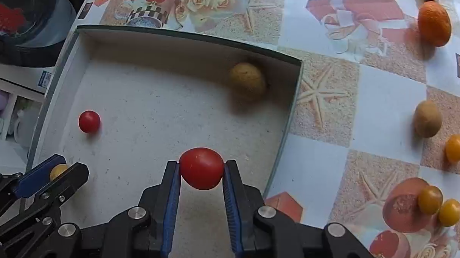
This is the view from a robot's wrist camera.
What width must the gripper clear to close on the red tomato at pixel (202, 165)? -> The red tomato at pixel (202, 165): about 0.8 in.
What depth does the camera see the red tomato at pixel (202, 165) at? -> Roughly 4.3 in from the viewpoint.
